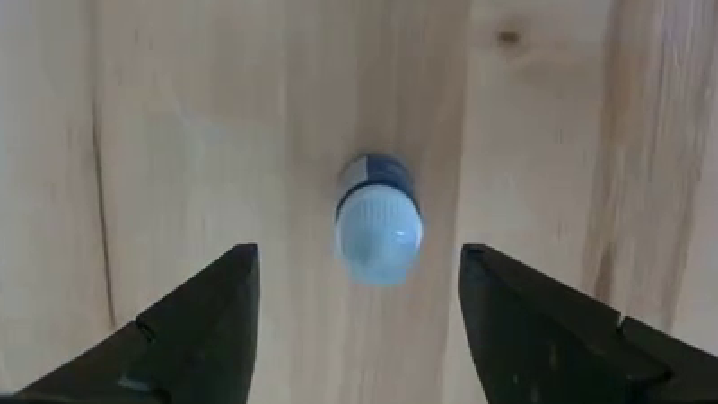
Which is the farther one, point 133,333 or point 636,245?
point 636,245

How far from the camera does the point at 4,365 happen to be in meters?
0.171

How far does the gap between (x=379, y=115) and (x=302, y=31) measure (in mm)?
28

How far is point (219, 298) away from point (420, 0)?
0.087m

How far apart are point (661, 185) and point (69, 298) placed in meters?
0.162

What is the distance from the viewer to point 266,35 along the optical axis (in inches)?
5.43

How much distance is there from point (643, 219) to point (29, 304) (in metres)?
0.170

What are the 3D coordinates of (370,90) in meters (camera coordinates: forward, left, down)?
(0.142, -0.003, -0.027)

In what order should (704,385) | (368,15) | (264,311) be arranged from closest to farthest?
(704,385) < (368,15) < (264,311)

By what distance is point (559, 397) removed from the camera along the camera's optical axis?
0.081 m

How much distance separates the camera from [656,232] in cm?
15.4

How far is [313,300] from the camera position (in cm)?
16.2

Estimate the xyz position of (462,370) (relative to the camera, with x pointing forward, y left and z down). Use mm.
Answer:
(169, -29, 47)

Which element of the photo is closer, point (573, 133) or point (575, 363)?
point (575, 363)

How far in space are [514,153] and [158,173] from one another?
0.299ft

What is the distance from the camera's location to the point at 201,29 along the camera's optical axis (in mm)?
138

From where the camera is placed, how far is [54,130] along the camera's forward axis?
146mm

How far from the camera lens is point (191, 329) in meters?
0.072

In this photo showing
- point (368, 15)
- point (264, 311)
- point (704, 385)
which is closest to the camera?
point (704, 385)

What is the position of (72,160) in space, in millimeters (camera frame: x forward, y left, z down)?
(149, 76, -11)

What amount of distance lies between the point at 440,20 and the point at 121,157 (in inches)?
3.46

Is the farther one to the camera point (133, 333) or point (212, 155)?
point (212, 155)

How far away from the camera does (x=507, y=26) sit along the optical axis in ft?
0.449
